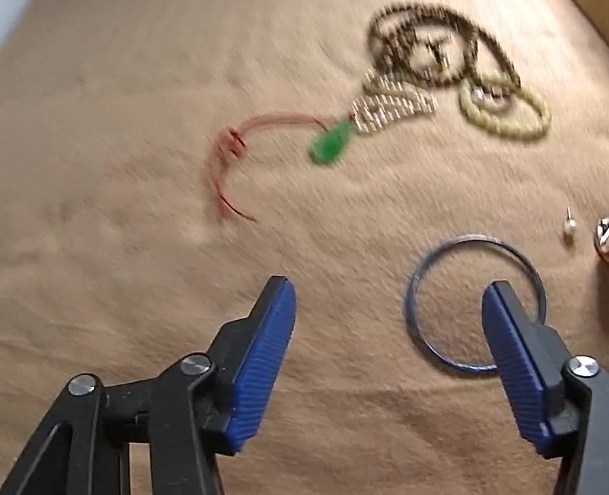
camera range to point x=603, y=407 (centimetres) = 6
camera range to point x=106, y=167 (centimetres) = 24
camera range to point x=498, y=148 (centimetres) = 22
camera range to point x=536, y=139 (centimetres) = 22
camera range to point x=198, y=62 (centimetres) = 27
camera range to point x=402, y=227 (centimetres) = 21
